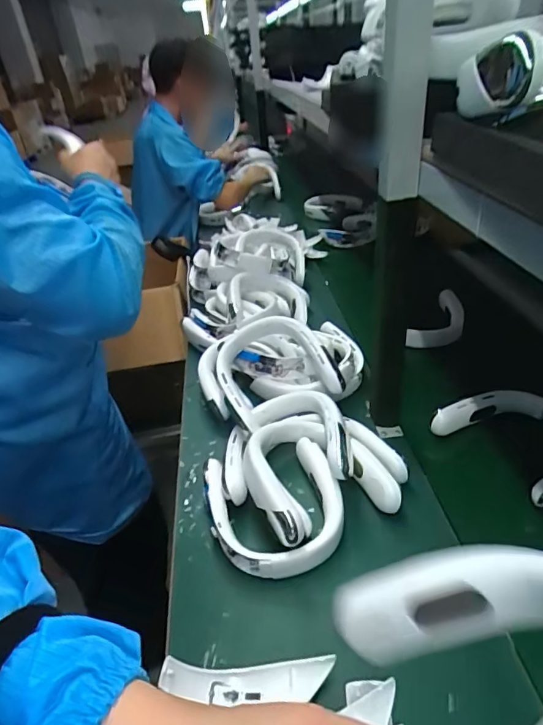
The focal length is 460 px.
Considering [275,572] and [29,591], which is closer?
[29,591]

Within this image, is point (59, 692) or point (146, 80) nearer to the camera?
point (59, 692)

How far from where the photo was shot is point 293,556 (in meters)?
0.587

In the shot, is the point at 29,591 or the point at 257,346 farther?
the point at 257,346

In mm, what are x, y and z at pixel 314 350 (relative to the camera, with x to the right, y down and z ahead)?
(74, -21, 792)

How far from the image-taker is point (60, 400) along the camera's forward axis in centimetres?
71.6

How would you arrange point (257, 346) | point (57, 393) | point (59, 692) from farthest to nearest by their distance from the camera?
point (257, 346), point (57, 393), point (59, 692)

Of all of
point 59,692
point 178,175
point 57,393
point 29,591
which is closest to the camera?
point 59,692

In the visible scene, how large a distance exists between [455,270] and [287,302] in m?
0.512

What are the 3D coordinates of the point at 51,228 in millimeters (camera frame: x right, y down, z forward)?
(-242, -148, 505)

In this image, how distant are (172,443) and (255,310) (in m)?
0.946

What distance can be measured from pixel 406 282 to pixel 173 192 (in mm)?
926

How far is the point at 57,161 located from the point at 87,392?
381 mm

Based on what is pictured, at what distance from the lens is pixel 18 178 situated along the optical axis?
48.0 centimetres

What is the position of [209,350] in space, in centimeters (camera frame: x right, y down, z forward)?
(-13.1, -2.6, 97.6)

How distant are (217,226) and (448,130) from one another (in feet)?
4.467

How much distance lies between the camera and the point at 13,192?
0.470 metres

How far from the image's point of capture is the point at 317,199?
188.5 cm

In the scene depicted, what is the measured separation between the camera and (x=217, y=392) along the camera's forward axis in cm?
85.4

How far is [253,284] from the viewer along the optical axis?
1.212 meters

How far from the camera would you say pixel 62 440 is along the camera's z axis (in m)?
0.759

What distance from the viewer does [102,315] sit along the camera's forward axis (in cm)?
56.5

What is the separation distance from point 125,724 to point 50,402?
559 mm
